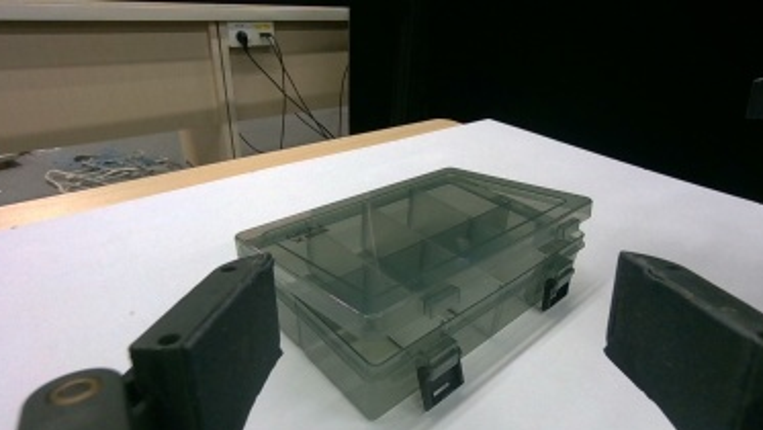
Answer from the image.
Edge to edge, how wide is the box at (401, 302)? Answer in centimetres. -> 19.9 cm, roughly.
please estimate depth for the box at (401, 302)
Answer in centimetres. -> It's 20.0 cm away.
